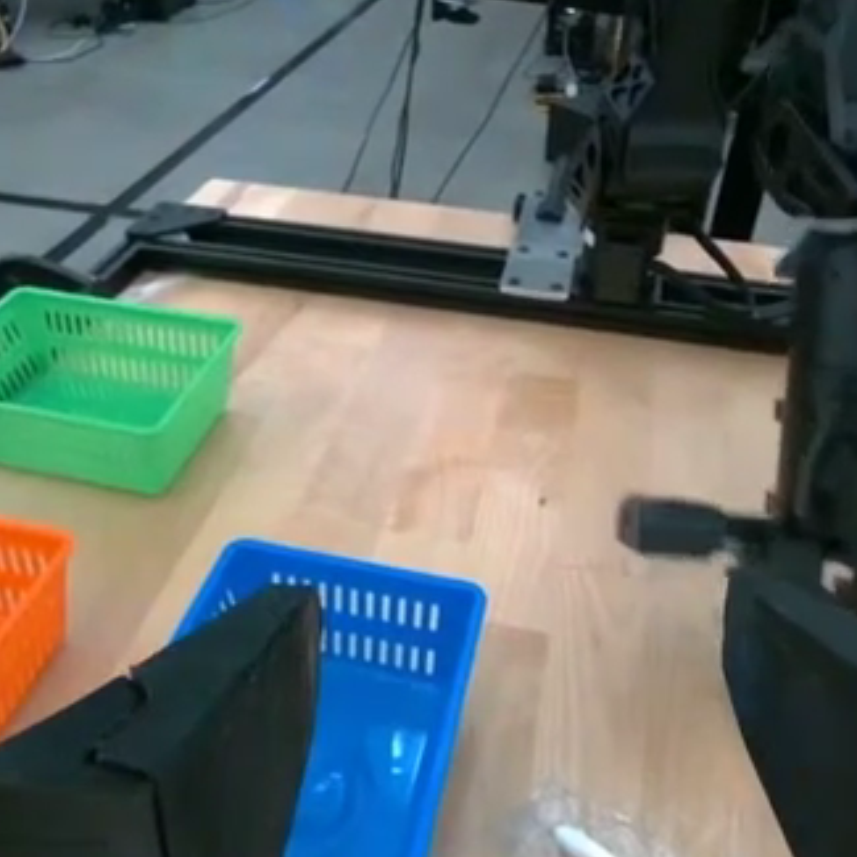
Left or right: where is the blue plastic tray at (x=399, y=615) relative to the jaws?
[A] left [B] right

[A] left

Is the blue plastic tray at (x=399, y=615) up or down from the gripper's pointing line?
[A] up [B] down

[B] down

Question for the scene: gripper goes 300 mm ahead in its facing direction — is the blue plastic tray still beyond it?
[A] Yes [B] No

[B] No

